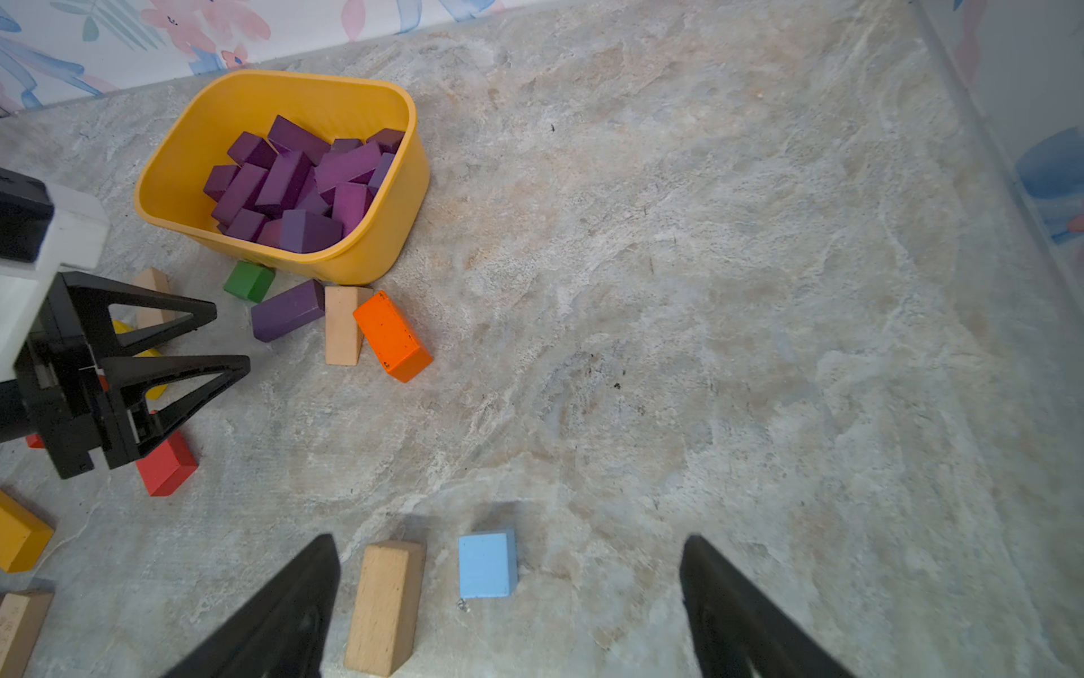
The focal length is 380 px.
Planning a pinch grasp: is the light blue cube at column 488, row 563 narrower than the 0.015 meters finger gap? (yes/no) No.
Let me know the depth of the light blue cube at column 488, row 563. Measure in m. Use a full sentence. The scene depth at the light blue cube at column 488, row 563 is 0.240 meters.
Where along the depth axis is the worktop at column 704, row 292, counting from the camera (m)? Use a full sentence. The scene depth at the worktop at column 704, row 292 is 0.307 meters.
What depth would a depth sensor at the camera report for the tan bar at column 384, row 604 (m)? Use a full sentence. The scene depth at the tan bar at column 384, row 604 is 0.241 meters.
